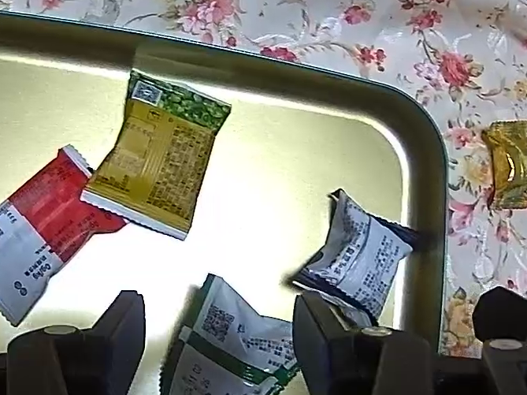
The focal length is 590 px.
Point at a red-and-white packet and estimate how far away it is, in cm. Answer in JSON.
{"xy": [30, 233], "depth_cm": 25.1}
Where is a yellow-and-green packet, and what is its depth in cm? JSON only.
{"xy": [160, 158], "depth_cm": 26.9}
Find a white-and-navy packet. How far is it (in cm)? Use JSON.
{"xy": [361, 257], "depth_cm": 26.4}
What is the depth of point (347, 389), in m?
0.100
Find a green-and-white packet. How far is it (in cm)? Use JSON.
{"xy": [231, 359], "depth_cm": 25.0}
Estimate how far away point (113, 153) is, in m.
0.265
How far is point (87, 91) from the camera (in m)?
0.281
